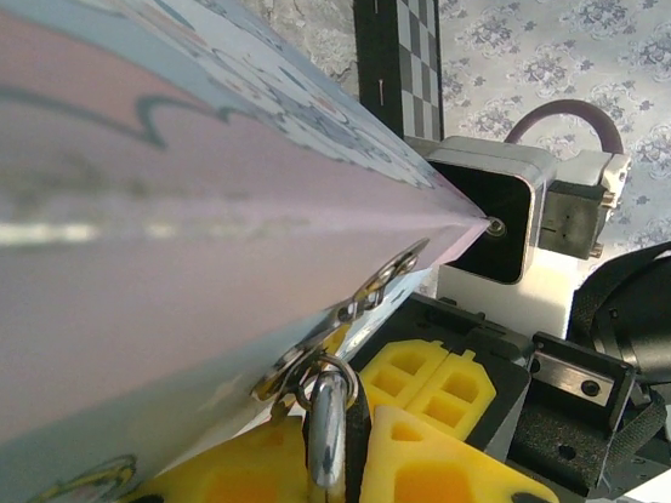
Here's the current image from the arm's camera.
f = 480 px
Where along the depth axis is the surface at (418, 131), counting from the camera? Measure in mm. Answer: 486
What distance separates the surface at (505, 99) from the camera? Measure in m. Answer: 0.649
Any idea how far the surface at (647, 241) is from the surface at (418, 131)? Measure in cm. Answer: 36.0
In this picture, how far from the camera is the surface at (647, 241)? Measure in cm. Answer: 61.6
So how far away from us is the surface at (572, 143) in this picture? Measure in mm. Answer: 627
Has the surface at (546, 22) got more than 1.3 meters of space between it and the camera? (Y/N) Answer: N
